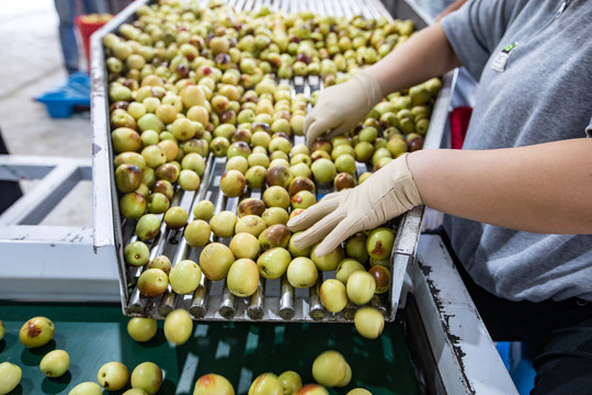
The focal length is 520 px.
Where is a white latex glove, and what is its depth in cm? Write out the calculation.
Position in the image: (357, 207)
Opposite edges: (294, 240), (412, 179)
Apparent size = √((412 − 294)² + (240 − 179)²) = 133 px
Physical size ≈ 18.7 cm
Distance = focal length × physical size ÷ apparent size = 520 × 18.7 ÷ 133 = 73.1 cm
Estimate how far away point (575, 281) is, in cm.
72.3
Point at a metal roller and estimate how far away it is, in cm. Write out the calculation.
Position in the image: (286, 300)
Opposite edges: (286, 275), (286, 318)
Apparent size = 318 − 275 = 43 px
Physical size ≈ 5.8 cm
Distance = focal length × physical size ÷ apparent size = 520 × 5.8 ÷ 43 = 70.1 cm
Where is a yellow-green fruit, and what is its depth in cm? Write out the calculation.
Position in the image: (242, 278)
Opposite edges: (239, 296), (247, 258)
Apparent size = √((247 − 239)² + (296 − 258)²) = 39 px
Physical size ≈ 5.4 cm
Distance = focal length × physical size ÷ apparent size = 520 × 5.4 ÷ 39 = 72.0 cm
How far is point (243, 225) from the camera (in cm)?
80.7
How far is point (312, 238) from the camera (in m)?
0.759
